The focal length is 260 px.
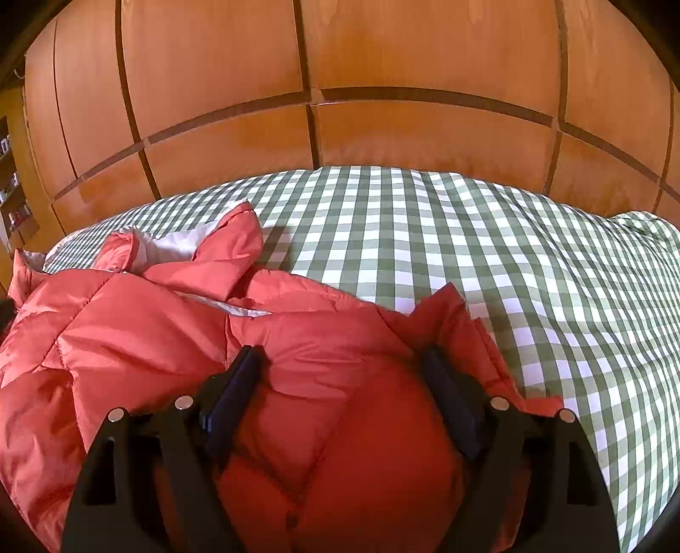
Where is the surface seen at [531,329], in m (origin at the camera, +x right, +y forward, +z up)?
(0.143, 0.157, -0.033)

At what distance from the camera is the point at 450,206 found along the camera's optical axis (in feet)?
0.919

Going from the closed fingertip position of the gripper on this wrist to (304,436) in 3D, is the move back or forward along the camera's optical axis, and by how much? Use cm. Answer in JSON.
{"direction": "back", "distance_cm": 3.9}

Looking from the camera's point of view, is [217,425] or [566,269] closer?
[217,425]

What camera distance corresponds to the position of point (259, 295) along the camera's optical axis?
6.27 inches

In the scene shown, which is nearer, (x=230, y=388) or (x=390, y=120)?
(x=230, y=388)

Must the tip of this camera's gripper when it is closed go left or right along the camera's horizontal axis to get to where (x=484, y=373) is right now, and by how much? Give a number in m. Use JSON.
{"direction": "right", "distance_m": 0.062}

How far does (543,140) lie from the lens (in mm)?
263

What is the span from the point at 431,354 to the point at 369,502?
0.063 metres

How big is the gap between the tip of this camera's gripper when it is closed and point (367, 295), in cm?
7.9

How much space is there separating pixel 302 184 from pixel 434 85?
9.19 inches

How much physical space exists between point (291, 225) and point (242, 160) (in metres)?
0.206

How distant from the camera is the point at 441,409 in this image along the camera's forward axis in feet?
0.283

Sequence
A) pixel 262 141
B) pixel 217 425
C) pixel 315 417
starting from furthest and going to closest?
pixel 262 141
pixel 315 417
pixel 217 425

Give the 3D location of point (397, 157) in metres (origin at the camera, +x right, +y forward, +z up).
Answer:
(0.081, 0.345, 0.187)

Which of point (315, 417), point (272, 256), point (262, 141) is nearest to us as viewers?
point (315, 417)

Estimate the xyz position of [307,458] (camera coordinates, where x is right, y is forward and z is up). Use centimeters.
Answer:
(-1.3, 8.4, -6.6)

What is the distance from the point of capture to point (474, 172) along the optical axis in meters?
0.333

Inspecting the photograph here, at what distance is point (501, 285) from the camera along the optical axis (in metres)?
0.194

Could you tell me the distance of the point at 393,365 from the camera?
0.356ft

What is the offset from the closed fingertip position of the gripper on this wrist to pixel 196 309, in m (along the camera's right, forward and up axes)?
(-0.085, 0.005, 0.023)

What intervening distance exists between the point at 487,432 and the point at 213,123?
48.4cm

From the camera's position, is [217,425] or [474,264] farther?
[474,264]

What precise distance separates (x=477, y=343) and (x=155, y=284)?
186mm

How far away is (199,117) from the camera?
1.057ft

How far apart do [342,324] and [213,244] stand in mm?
118

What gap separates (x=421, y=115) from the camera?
291 mm
